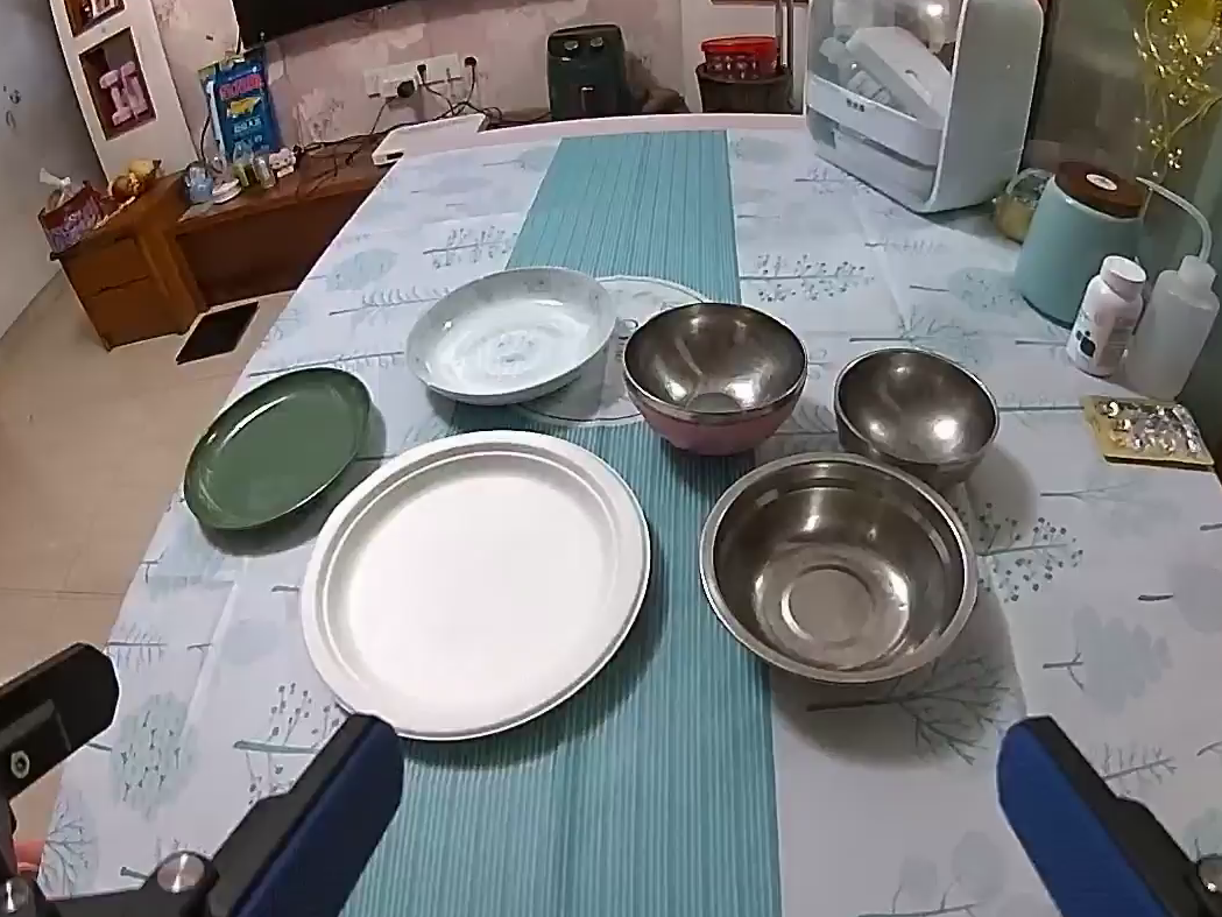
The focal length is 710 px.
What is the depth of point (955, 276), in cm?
64.1
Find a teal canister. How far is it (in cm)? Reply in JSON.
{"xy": [1089, 213], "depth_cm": 50.7}
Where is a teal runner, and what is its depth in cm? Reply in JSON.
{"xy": [578, 870], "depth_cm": 31.7}
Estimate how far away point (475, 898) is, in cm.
30.5
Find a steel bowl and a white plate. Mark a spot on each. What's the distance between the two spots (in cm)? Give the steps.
Steel bowl: at (713, 376), depth ≈ 49.1 cm
White plate: at (480, 576), depth ≈ 42.6 cm
Gap in the image plane ≈ 19.8 cm
Depth gap = 49.1 - 42.6 = 6.5 cm
Distance = √(gap in the image plane² + depth gap²) = √(19.8² + 6.5²) = 20.8 cm
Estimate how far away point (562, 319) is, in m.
0.595
